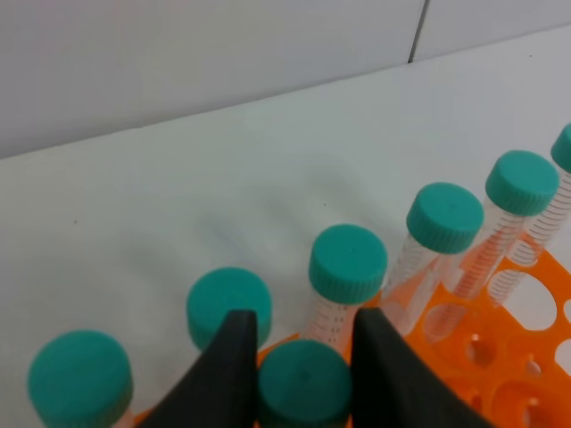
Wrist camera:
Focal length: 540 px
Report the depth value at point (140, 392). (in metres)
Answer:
Around 0.228 metres.
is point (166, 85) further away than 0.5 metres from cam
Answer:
No.
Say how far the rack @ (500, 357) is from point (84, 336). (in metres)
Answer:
Around 0.183 metres.
